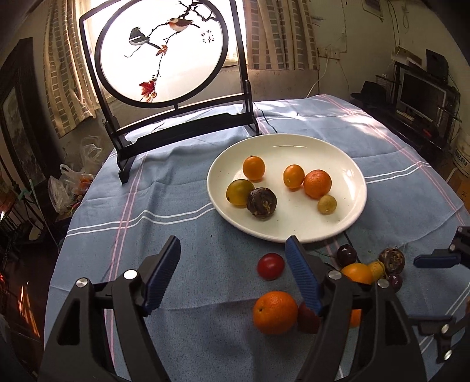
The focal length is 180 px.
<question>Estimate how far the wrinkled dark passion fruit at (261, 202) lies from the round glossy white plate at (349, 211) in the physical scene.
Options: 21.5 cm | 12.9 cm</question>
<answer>12.9 cm</answer>
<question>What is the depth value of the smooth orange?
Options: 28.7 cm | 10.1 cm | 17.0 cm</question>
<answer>28.7 cm</answer>
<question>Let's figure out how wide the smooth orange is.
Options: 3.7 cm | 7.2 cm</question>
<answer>3.7 cm</answer>
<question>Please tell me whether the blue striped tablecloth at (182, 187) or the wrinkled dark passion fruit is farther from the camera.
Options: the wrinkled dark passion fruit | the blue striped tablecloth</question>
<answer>the blue striped tablecloth</answer>
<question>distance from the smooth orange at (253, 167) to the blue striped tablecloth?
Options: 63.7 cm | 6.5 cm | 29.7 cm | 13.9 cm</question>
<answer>13.9 cm</answer>
